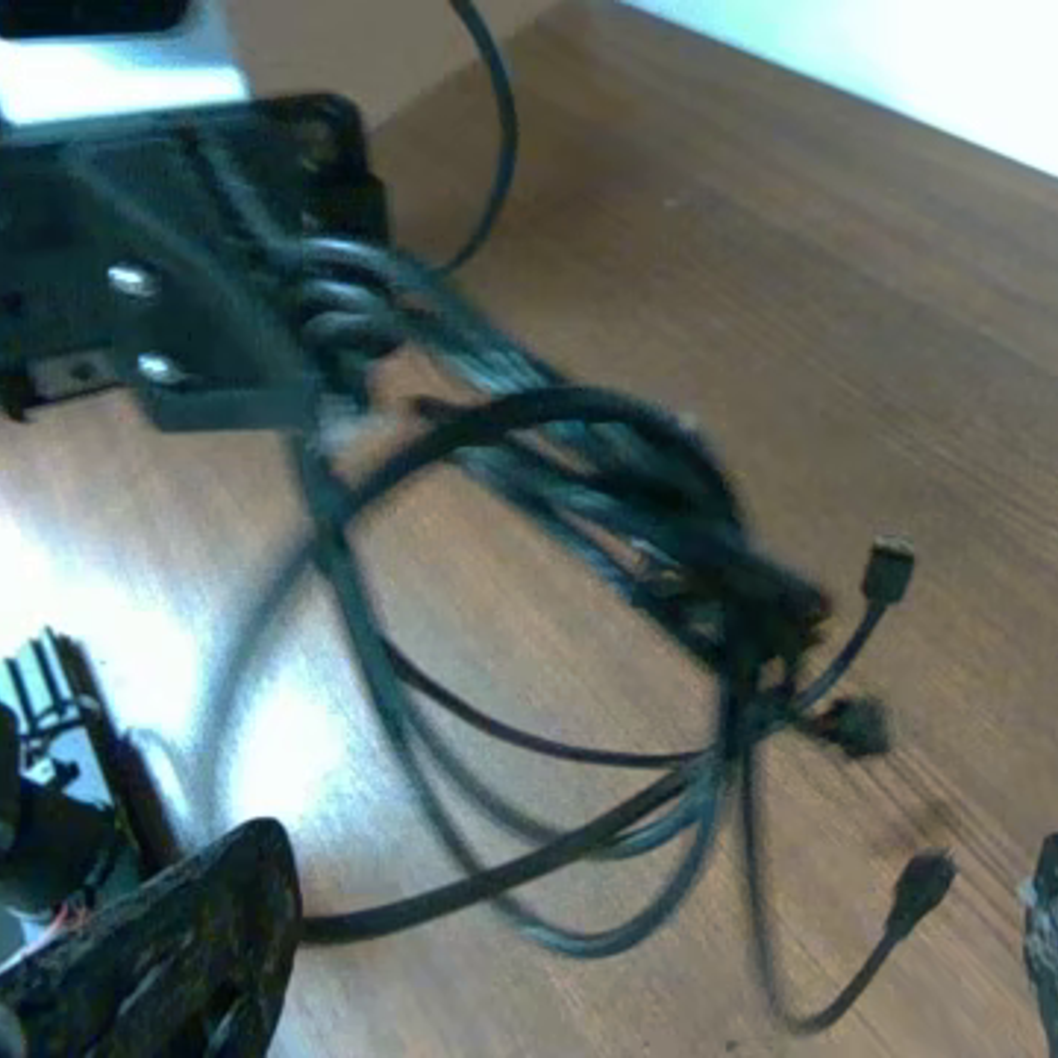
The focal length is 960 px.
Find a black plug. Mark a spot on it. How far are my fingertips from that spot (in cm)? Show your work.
Where the fingertips would meet: at (668, 878), depth ≈ 9.5 cm
Black plug: at (924, 883), depth ≈ 44.4 cm
Ahead = object depth - fingertip depth = 44.4 - 9.5 = 34.9 cm
Right of the fingertips ≈ 11.9 cm
Down from the fingertips ≈ 13.1 cm
Distance = sqrt(ahead^2 + right^2 + down^2) = sqrt(34.9^2 + 11.9^2 + 13.1^2) = 39.1 cm
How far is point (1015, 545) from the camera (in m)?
0.53
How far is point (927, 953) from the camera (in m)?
0.43
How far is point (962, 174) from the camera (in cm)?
70.2
